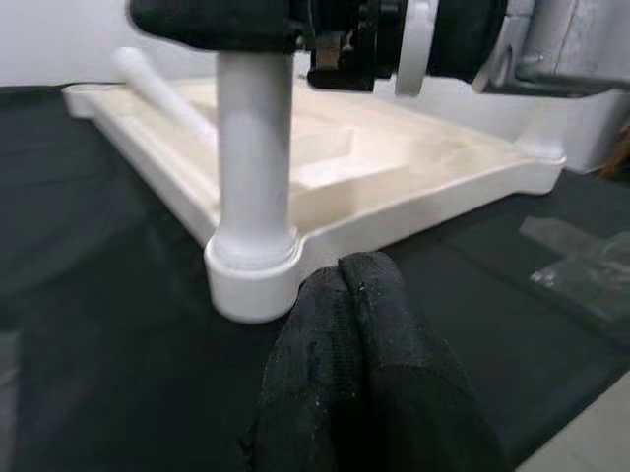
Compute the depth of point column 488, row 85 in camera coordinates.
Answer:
159 mm.
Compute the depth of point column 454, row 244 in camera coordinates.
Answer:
333 mm.
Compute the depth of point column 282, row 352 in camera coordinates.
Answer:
69 mm.
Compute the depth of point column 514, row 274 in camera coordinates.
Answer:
303 mm.
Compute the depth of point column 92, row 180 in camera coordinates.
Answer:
390 mm.
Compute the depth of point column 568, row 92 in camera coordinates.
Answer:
159 mm.
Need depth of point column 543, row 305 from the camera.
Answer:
275 mm.
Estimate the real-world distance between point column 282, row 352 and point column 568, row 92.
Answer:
159 mm.
